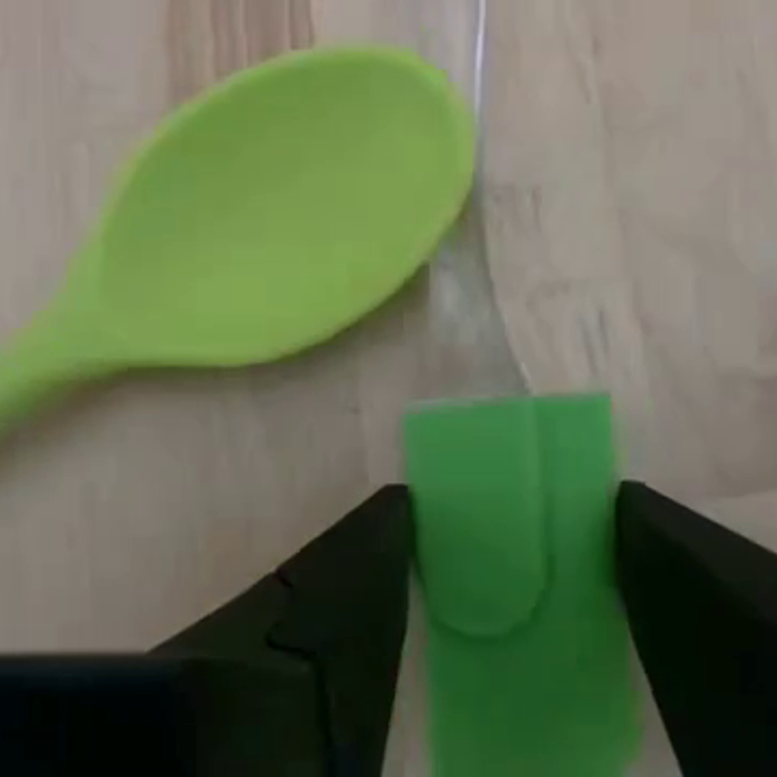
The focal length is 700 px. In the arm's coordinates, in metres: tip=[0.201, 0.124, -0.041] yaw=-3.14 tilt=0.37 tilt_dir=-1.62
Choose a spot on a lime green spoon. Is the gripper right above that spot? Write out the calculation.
Lime green spoon: at (266, 206)
Where the gripper would land: (511, 512)
Error right in the image ≈ -0.039 m
Error up in the image ≈ 0.047 m
Image right, in the arm's axes = (cos(yaw), sin(yaw)) = (cos(-3.14), sin(-3.14)) = (-1.000, -0.002)
Image up, in the arm's axes = (-sin(yaw), cos(yaw)) = (0.002, -1.000)
Move = error right · image right + error up · image up = -0.039 · (-1.000, -0.002) + 0.047 · (0.002, -1.000) = (0.039, -0.047) m
Goal = tip + move = (0.201, 0.124) + (0.039, -0.047) = (0.240, 0.077) m
Length of the move = √(0.039² + (-0.047)²) = 0.061 m
Lined up (within 0.02 m)? 0.061 ≥ 0.02, so no
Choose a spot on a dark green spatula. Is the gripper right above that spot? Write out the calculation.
Dark green spatula: at (516, 467)
Where the gripper would land: (511, 512)
Error right in the image ≈ -0.001 m
Error up in the image ≈ 0.007 m
Image right, in the arm's axes = (cos(yaw), sin(yaw)) = (cos(-3.14), sin(-3.14)) = (-1.000, -0.002)
Image up, in the arm's axes = (-sin(yaw), cos(yaw)) = (0.002, -1.000)
Move = error right · image right + error up · image up = -0.001 · (-1.000, -0.002) + 0.007 · (0.002, -1.000) = (0.001, -0.007) m
Goal = tip + move = (0.201, 0.124) + (0.001, -0.007) = (0.202, 0.117) m
Length of the move = √(0.001² + (-0.007)²) = 0.007 m
Lined up (within 0.02 m)? 0.007 < 0.02, so yes
